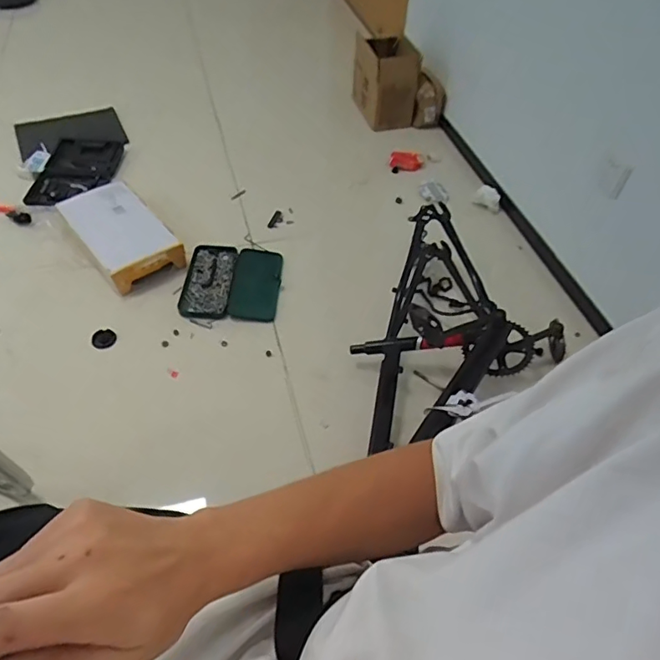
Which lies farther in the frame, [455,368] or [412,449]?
[455,368]

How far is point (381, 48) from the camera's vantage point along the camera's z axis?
2046 mm

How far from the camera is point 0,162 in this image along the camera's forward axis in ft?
5.640

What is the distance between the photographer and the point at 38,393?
119.4cm

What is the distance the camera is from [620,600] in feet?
0.660

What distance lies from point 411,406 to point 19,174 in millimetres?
1390

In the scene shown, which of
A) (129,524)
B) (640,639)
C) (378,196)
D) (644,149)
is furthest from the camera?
(378,196)

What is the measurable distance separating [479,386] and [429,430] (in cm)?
18.5

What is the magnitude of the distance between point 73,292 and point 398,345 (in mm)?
832

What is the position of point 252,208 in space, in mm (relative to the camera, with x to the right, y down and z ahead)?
(-240, -377, 1660)

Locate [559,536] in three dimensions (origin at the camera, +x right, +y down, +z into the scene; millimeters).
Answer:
(101, 91, 234)

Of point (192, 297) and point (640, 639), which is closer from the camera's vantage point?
point (640, 639)

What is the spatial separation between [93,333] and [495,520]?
1.198 m

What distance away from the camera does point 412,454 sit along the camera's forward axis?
1.324 ft

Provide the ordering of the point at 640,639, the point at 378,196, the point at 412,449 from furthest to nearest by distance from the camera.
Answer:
1. the point at 378,196
2. the point at 412,449
3. the point at 640,639

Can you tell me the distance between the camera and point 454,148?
1816mm

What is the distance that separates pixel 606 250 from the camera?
4.606 feet

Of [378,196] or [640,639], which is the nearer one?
[640,639]

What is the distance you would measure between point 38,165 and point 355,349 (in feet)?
3.899

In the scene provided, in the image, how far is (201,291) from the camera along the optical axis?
4.569 ft

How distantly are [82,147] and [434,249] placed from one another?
1146mm

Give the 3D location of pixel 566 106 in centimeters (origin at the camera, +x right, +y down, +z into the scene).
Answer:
(42.5, -40.1, 96.1)

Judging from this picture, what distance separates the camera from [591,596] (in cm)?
20.9
